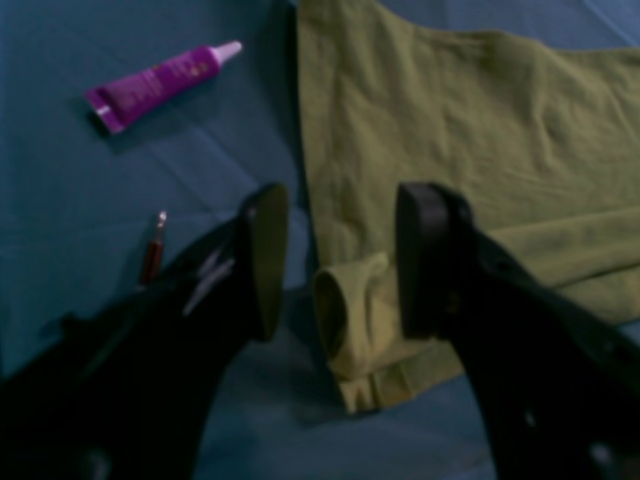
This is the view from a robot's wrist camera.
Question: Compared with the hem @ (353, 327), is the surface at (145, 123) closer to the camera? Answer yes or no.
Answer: no

